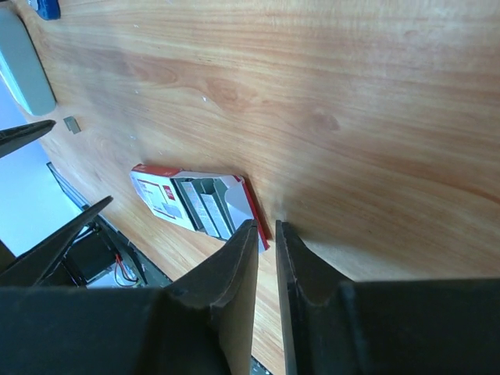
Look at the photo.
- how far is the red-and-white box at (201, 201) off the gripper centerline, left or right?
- 3.1 centimeters left, more or less.
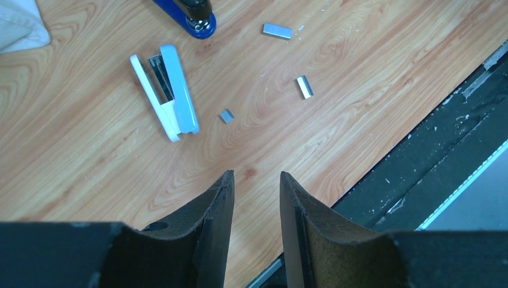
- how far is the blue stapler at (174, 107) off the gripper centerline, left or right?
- 9.4 centimeters left, more or less.
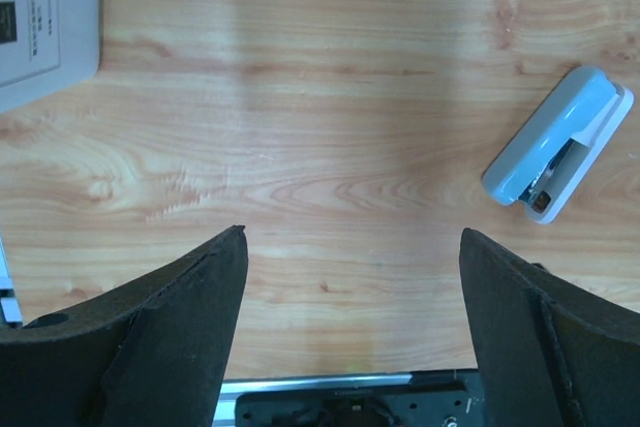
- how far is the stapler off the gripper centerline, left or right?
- 12.1 centimeters right, more or less.
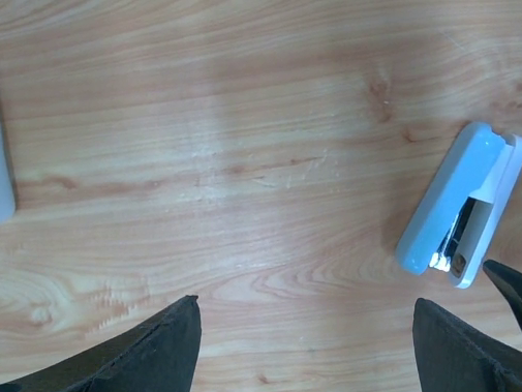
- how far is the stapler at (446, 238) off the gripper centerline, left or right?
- 9.1 centimeters right, more or less.
